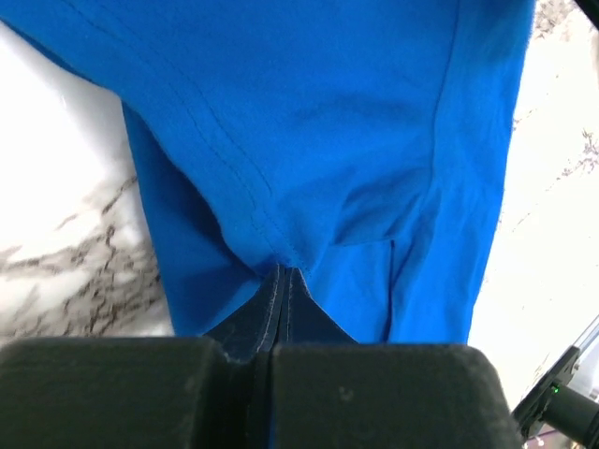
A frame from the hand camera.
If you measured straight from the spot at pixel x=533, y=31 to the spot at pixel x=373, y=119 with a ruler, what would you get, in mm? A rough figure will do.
159 mm.
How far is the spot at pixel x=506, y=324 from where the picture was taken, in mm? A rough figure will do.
371 mm.
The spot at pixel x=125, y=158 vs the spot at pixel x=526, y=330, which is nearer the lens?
The spot at pixel x=125, y=158.
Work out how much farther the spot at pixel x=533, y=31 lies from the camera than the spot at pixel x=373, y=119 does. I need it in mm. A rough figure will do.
70 mm.
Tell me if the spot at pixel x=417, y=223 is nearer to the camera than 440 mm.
Yes.
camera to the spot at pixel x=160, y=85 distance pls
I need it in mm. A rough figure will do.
114 mm.
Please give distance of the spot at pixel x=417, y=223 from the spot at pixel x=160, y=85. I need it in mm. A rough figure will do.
157 mm.
